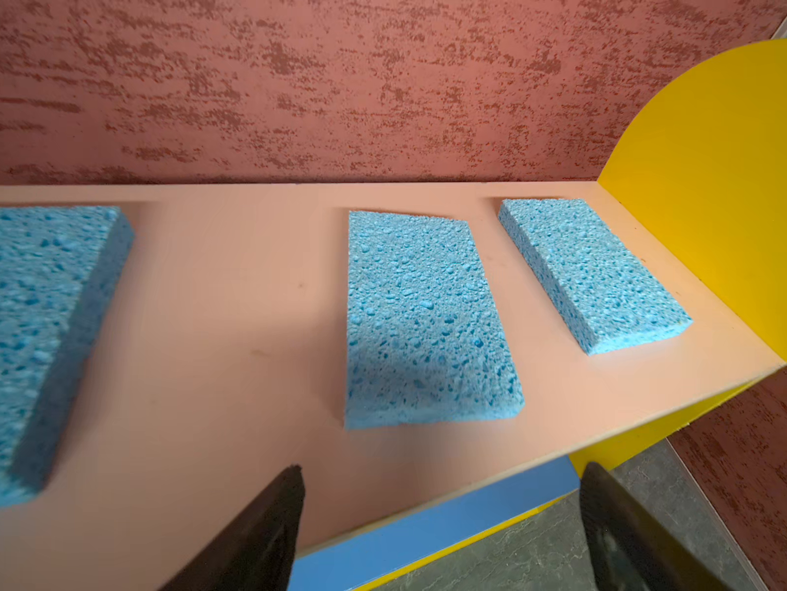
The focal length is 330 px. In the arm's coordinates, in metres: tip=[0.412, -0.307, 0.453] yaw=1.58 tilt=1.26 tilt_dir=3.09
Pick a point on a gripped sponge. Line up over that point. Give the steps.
Gripped sponge: at (620, 311)
Going straight down, the gripper lands at: (421, 516)
Gap right in the image ~ 0.109 m
Gap up in the image ~ 0.096 m
Image right, in the arm's axes = (cos(yaw), sin(yaw)) = (cos(1.58), sin(1.58)) = (-0.009, 1.000)
Image up, in the arm's axes = (-sin(yaw), cos(yaw)) = (-1.000, -0.009)
Move = gap right * image right + gap up * image up = 0.109 * (-0.009, 1.000) + 0.096 * (-1.000, -0.009) = (-0.097, 0.108) m
New position = tip + move = (0.412, -0.307) + (-0.097, 0.108) = (0.315, -0.199) m
Distance to move = sqrt((-0.097)**2 + 0.108**2) = 0.145 m
Lined up already (within 0.02 m)? 0.145 >= 0.02, so no
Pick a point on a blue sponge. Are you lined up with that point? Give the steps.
Blue sponge: at (49, 255)
Going straight down, the gripper lands at: (421, 516)
Gap right in the image ~ -0.162 m
Gap up in the image ~ 0.075 m
Image right, in the arm's axes = (cos(yaw), sin(yaw)) = (cos(1.58), sin(1.58)) = (-0.009, 1.000)
Image up, in the arm's axes = (-sin(yaw), cos(yaw)) = (-1.000, -0.009)
Move = gap right * image right + gap up * image up = -0.162 * (-0.009, 1.000) + 0.075 * (-1.000, -0.009) = (-0.074, -0.163) m
New position = tip + move = (0.412, -0.307) + (-0.074, -0.163) = (0.338, -0.470) m
Distance to move = sqrt((-0.074)**2 + (-0.163)**2) = 0.179 m
Lined up (within 0.02 m)? 0.179 >= 0.02, so no
